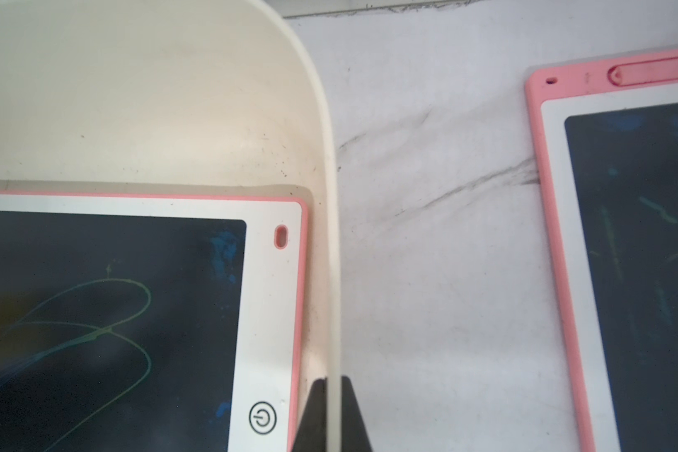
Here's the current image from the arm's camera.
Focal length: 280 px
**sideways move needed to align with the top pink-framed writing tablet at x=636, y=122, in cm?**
Right: 13.0 centimeters.

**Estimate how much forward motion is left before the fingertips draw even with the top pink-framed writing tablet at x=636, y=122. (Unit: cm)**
6.5 centimeters.

